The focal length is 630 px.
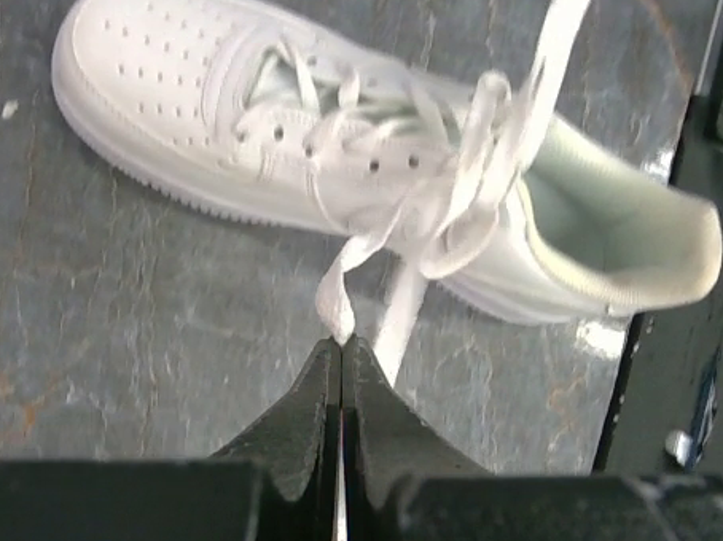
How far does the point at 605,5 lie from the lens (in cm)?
38.4

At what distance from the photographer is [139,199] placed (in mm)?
289

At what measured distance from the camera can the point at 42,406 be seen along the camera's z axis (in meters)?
0.27

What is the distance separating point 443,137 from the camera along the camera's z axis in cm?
22.8

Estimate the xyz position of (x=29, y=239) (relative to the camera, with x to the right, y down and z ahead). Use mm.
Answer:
(-147, -14, 273)

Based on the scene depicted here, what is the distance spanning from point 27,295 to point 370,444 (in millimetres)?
237

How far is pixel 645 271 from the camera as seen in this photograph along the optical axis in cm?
26.2

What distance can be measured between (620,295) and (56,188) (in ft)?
0.81

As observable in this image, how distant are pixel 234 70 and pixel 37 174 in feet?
0.36

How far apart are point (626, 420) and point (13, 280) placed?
33.8 centimetres

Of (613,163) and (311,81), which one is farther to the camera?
(613,163)

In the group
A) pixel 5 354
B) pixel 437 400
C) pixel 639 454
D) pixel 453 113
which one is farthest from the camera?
pixel 639 454

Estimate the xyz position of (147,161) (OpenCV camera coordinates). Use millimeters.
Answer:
(-89, -45, 258)

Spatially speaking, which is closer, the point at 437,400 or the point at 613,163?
the point at 613,163

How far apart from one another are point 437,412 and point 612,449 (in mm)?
117

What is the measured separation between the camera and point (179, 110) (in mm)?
241

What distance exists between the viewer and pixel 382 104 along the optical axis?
0.777 feet

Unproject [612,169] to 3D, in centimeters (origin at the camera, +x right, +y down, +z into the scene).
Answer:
(10.7, -4.3, 26.9)

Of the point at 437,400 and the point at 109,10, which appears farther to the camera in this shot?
the point at 437,400

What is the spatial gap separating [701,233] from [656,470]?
192 mm

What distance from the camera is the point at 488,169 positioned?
0.694ft

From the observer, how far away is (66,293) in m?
0.28

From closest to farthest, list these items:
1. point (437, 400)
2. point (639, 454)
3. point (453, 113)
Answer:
1. point (453, 113)
2. point (437, 400)
3. point (639, 454)
